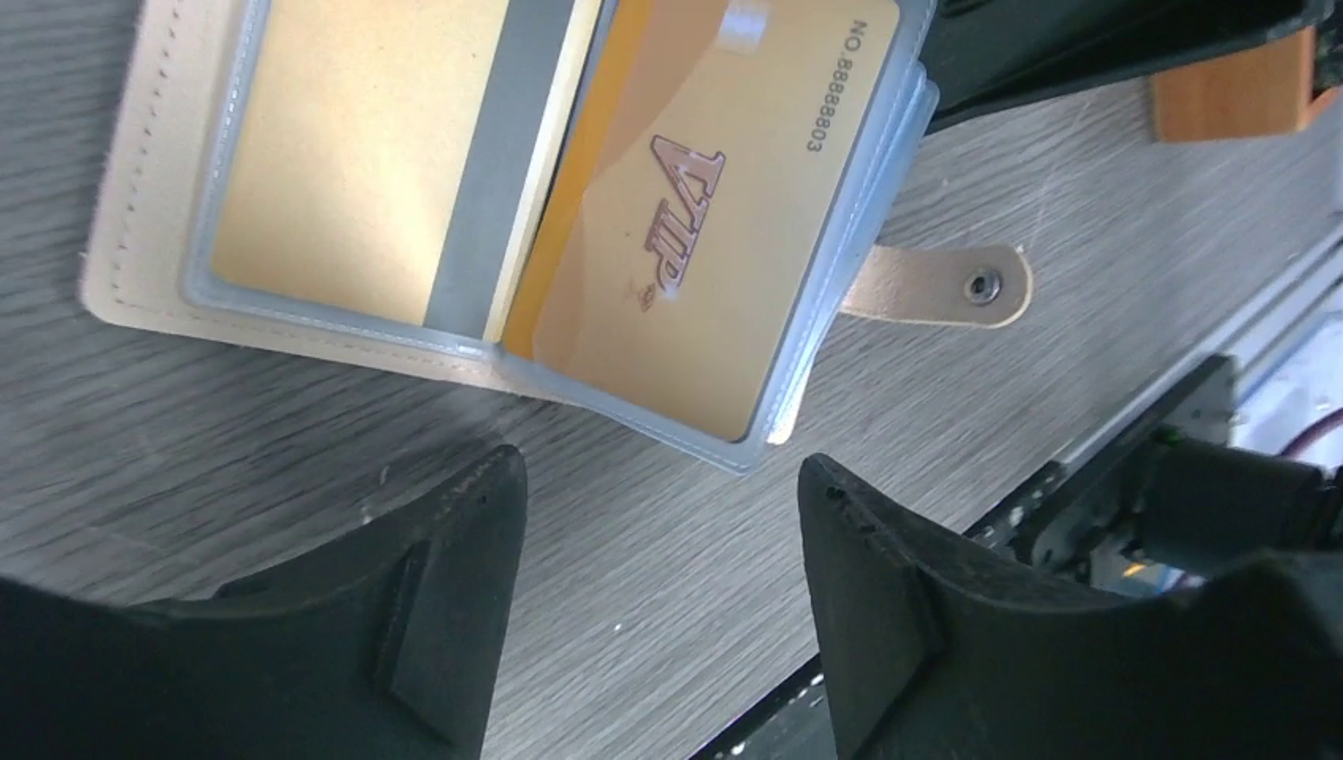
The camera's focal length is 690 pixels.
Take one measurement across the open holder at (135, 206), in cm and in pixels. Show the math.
Real span ≈ 13.2 cm
Edges: (92, 235), (876, 235)
Span in pixels = 876 − 92 = 784 px
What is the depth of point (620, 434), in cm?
16.8
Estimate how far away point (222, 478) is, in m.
0.122
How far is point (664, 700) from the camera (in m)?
0.194
